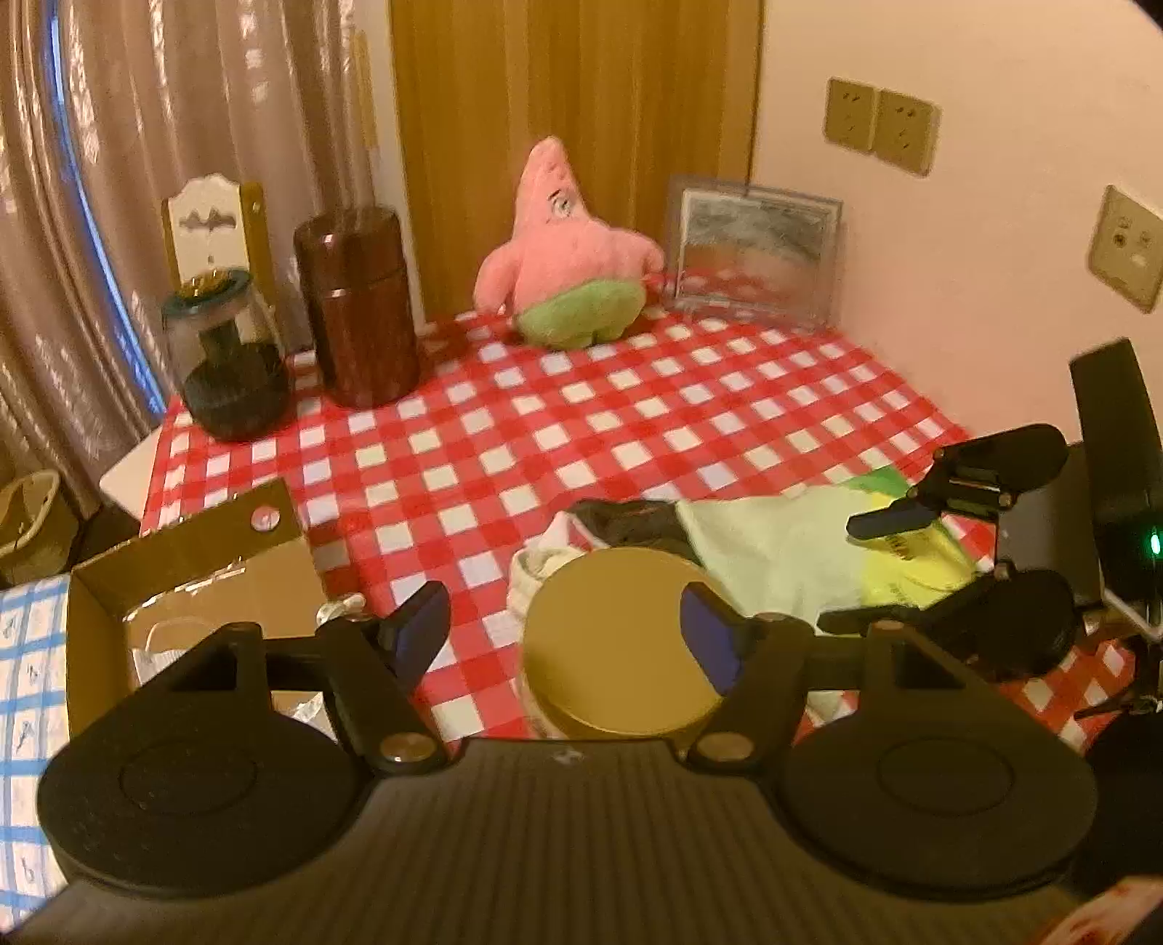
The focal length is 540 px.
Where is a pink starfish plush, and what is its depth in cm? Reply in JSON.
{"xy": [568, 255], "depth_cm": 53.9}
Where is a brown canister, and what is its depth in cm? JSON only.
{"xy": [357, 306], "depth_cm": 47.7}
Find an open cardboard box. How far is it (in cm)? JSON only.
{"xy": [182, 575], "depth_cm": 35.7}
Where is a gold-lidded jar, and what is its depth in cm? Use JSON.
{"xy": [618, 662], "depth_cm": 20.3}
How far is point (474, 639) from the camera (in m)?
0.356
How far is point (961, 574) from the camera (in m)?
0.271
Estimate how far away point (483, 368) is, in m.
0.589
